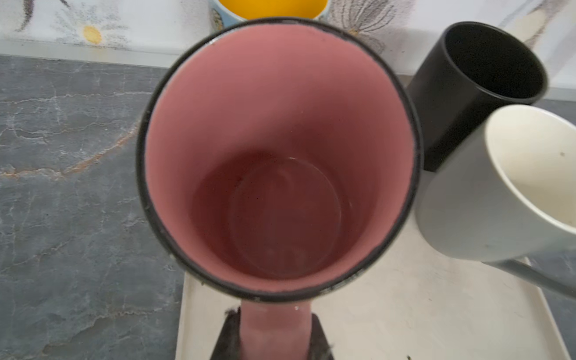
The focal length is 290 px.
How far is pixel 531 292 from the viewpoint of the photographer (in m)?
0.248

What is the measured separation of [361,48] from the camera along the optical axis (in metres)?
0.098

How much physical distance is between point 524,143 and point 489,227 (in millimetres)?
61

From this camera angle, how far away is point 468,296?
0.243 meters

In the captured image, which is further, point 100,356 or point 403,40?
point 403,40

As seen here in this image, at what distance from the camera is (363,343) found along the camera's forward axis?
215 mm

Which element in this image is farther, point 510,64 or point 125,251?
point 510,64

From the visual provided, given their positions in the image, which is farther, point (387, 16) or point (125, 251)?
point (387, 16)

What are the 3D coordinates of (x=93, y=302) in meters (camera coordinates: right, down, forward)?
(-0.133, 0.077, 0.198)

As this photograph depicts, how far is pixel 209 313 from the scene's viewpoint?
204mm

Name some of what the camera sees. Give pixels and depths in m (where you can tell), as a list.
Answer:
- tray [435, 333]: 0.227 m
- pink mug [280, 155]
- grey mug [525, 182]

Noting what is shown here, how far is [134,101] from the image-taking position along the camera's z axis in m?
0.271

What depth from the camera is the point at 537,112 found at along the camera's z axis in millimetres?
195

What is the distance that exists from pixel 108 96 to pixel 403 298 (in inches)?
12.02

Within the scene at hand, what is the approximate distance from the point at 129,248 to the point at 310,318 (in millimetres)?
179

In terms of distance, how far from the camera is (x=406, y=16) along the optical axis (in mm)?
321

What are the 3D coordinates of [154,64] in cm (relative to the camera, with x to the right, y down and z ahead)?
(-14.5, -11.7, 30.2)

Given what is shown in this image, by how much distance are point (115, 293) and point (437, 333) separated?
0.231 m
